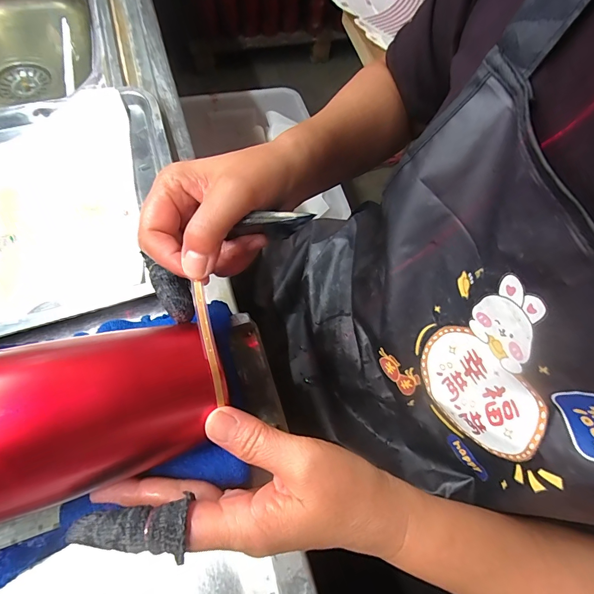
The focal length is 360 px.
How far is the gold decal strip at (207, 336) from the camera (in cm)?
20.5
